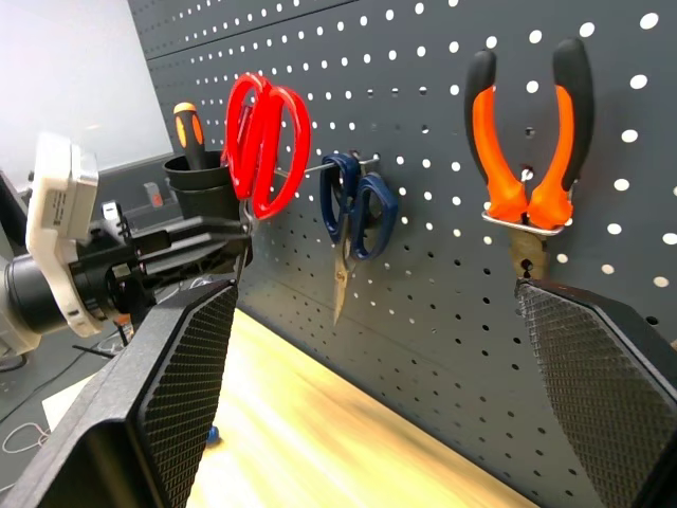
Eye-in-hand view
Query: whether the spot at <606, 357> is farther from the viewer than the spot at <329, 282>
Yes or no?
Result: no
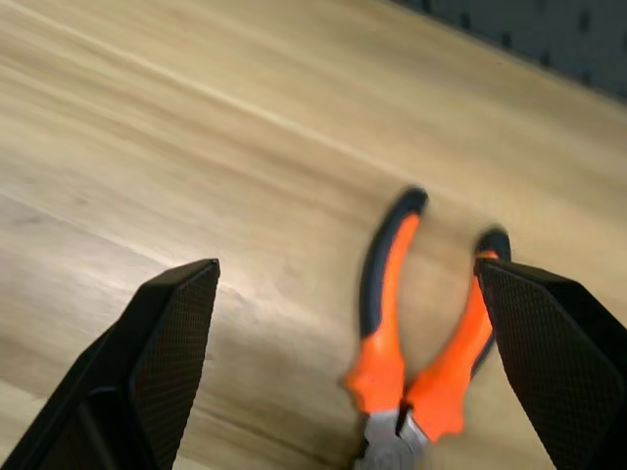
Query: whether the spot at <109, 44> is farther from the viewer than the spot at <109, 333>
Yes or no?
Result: yes
